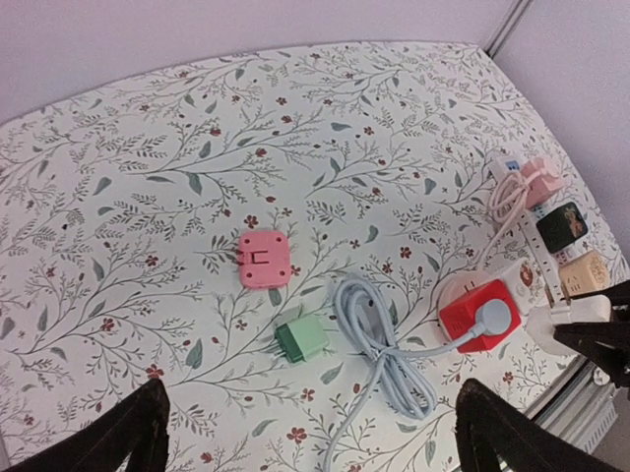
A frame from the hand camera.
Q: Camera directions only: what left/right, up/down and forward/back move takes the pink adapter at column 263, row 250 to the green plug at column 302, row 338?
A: Right 4.5 centimeters, then down 8.7 centimeters, then back 4.3 centimeters
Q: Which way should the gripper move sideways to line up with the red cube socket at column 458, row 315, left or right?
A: Right
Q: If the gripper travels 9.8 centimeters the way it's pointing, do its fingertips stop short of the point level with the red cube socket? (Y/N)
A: Y
